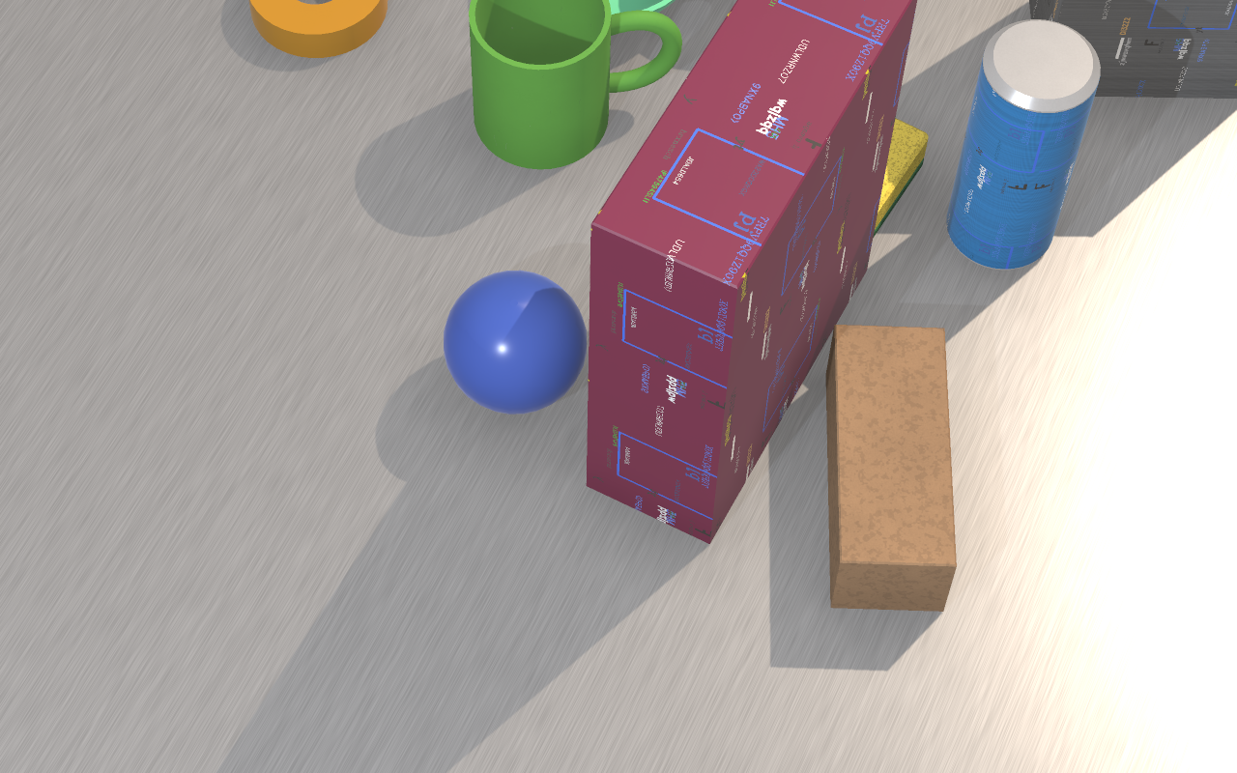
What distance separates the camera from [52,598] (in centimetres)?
112.3

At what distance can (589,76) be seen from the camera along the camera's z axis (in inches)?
47.44

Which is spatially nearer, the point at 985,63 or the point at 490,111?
the point at 985,63

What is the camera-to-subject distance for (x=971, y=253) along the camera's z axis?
121.9 cm

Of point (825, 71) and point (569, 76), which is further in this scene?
point (569, 76)

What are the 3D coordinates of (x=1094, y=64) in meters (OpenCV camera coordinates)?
(0.214, -0.145, 1.124)

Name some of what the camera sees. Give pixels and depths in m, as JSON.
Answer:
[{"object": "box", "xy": [889, 469], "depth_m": 1.114}, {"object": "ball", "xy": [515, 342], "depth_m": 1.126}]

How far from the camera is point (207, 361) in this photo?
1190 millimetres

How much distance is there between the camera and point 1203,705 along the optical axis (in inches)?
43.58

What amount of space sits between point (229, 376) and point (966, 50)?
0.42 metres

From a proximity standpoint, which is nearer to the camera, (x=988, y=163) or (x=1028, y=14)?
(x=988, y=163)

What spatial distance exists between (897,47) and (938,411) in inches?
6.85

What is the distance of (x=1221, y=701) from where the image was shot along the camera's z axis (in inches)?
43.63

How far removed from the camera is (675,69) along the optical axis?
4.222ft

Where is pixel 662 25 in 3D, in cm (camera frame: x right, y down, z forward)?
(2.1, -17.6, 121.9)

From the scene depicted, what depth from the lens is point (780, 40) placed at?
1026 mm

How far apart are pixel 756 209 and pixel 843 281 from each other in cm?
20.0

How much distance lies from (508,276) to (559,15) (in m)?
0.17
